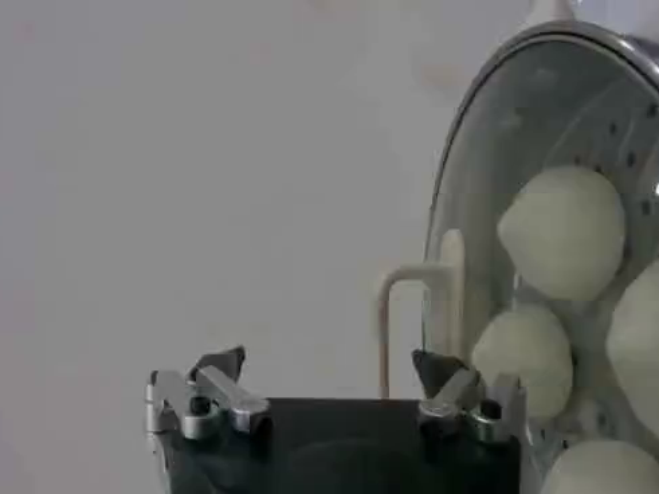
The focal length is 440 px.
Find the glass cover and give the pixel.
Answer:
(475, 240)

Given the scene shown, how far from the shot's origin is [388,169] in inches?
22.71

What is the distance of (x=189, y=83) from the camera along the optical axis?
0.588 m

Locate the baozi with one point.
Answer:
(564,232)

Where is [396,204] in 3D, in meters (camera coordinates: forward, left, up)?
(0.570, -0.085, 0.054)

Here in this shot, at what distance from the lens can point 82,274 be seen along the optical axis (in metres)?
0.541

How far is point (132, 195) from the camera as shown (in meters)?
0.559

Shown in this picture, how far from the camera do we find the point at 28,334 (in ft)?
1.729

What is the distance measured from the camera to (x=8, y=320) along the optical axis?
52.8cm

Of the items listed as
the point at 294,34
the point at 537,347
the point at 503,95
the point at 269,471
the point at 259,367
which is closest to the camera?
the point at 269,471

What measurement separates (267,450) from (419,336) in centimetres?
46.0

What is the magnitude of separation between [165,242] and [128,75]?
9.30 inches

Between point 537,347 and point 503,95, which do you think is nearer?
point 503,95

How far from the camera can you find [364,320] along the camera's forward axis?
21.61 inches

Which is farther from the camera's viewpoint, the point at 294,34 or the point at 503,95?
the point at 294,34

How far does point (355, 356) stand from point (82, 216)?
387 mm

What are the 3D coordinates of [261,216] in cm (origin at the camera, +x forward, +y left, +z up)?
(56.3, 8.8, 3.9)

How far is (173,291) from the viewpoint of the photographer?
544 mm

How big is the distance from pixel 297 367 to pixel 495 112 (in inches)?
15.15
